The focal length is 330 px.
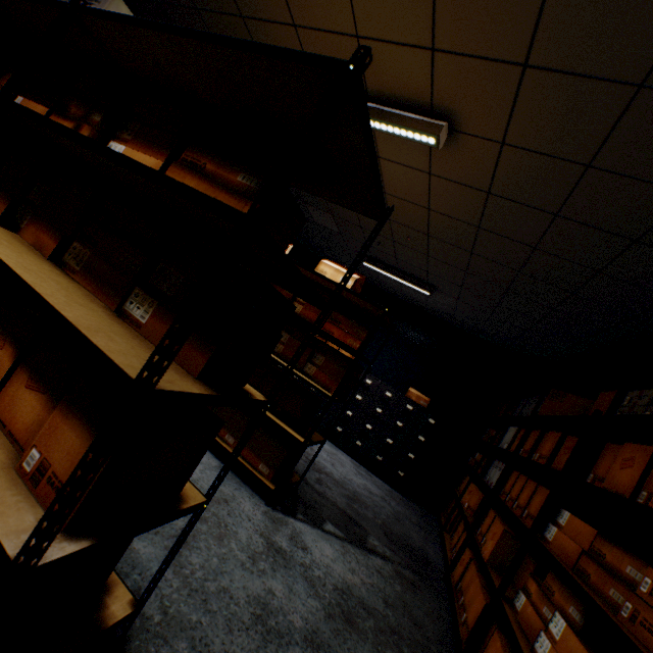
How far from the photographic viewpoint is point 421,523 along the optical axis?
4.30 m

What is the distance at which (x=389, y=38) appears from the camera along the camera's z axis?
190 centimetres

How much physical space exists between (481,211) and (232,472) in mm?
3016

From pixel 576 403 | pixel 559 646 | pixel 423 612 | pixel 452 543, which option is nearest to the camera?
pixel 559 646

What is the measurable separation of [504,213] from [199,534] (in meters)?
3.11

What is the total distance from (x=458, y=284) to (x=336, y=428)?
3058mm

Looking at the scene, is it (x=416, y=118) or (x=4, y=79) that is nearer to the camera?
(x=4, y=79)

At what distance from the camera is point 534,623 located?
1662 millimetres

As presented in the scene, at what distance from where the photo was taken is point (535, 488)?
245 cm

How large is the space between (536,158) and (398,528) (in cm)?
372

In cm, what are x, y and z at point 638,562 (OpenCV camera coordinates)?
(127, 96, 133)

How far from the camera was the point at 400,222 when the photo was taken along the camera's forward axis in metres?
3.77

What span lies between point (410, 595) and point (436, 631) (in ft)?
0.88

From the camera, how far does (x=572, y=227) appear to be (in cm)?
238

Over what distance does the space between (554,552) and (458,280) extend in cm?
312

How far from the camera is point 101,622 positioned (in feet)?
3.39

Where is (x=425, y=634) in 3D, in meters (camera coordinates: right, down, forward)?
(0.66, 2.03, 2.16)

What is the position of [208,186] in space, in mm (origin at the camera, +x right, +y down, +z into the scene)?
(-383, -456, 1062)

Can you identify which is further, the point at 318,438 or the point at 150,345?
the point at 318,438

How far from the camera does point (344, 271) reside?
2.88m

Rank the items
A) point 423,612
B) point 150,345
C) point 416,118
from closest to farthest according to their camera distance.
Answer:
1. point 150,345
2. point 416,118
3. point 423,612

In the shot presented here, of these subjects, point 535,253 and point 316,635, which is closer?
point 316,635

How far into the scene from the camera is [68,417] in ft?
2.73
